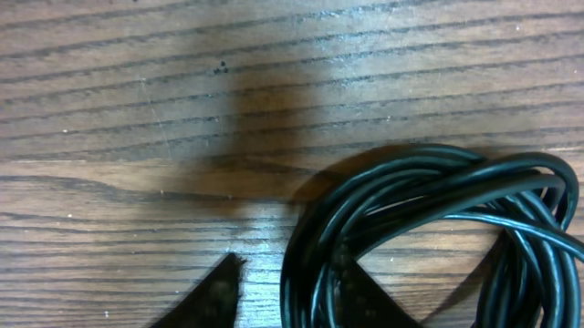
Is the point at 110,271 nearer to the camera than the point at 144,17, or the other way round? Format: JSON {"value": "point at 144,17"}
How far into the scene is the point at 349,204, counting from the camera? Give it in cm. Format: JSON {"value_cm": 9.8}
please estimate depth for the point at 516,236
Give it in cm. Format: JSON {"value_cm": 10.5}
What's the range from the camera to the point at 128,24? Give it in cm. Format: JSON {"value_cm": 9.2}
I need the actual distance from the point at 144,17 to the point at 110,271, not the on-screen one. Give it in cm. Format: JSON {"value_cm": 9.3}
Please give distance of the point at 349,204 from the point at 516,236. Give it in cm. Format: JSON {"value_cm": 6.2}
